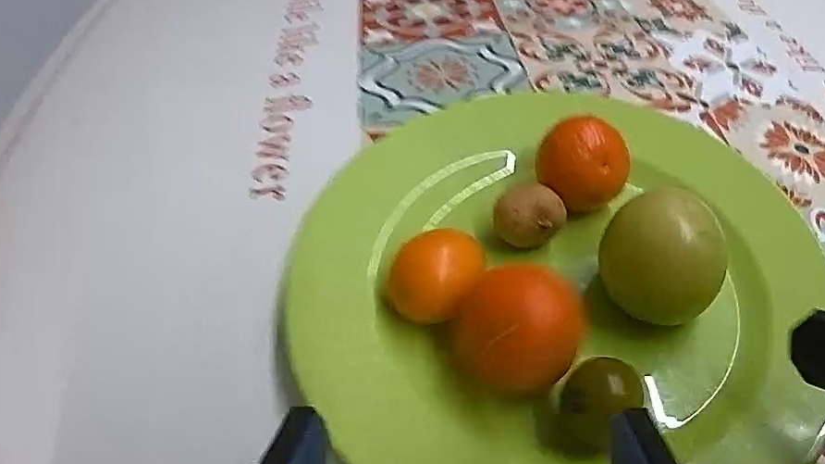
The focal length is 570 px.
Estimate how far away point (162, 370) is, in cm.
20.1
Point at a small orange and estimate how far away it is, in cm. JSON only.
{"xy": [437, 275], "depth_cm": 19.1}
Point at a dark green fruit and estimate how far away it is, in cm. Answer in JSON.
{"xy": [599, 400], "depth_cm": 16.3}
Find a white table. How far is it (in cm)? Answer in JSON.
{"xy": [104, 237], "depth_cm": 24.6}
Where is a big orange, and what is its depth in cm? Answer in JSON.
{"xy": [520, 326], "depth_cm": 17.5}
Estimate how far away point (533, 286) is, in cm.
17.9
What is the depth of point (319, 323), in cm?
19.2
